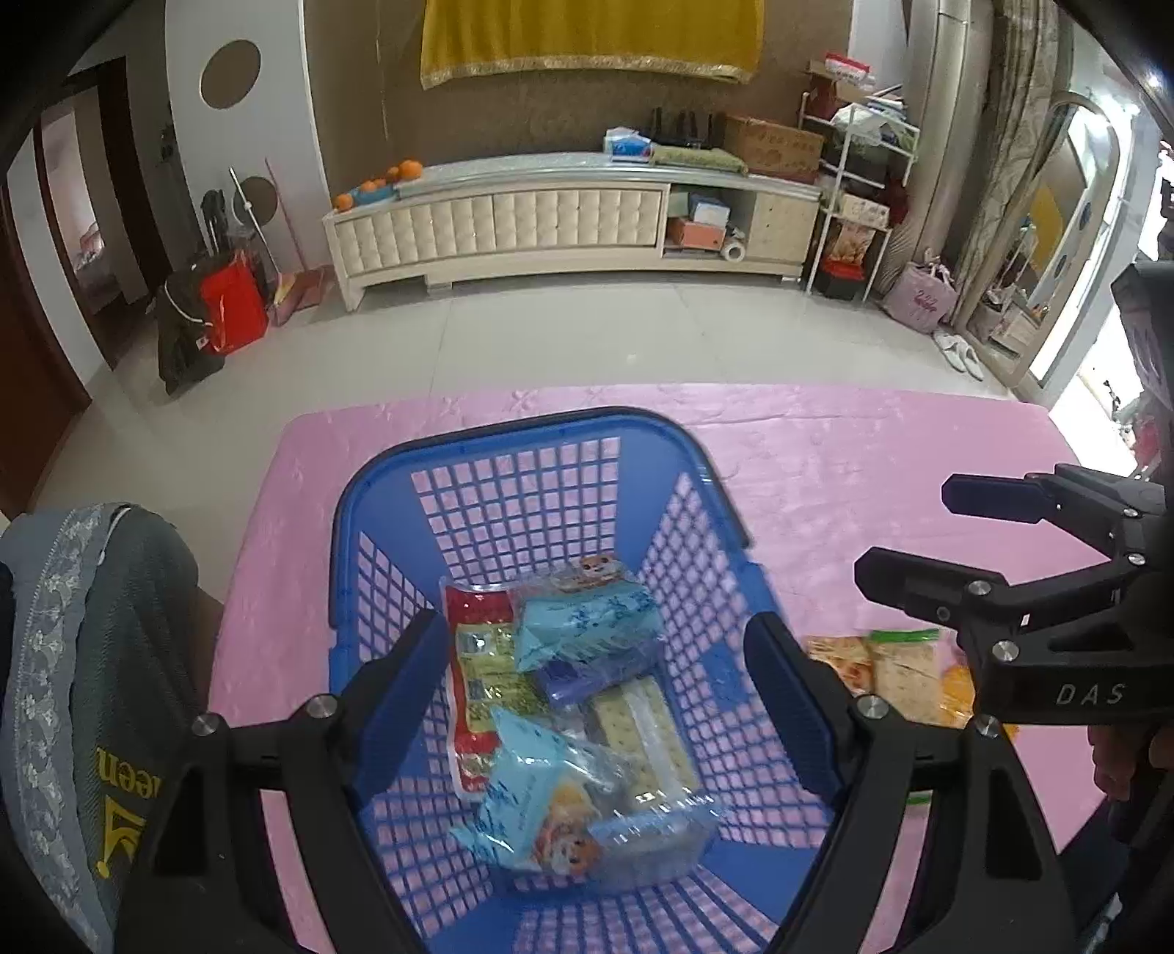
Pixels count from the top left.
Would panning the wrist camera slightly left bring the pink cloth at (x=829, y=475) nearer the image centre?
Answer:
no
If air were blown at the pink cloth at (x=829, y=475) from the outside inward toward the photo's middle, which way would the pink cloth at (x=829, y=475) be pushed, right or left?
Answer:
left
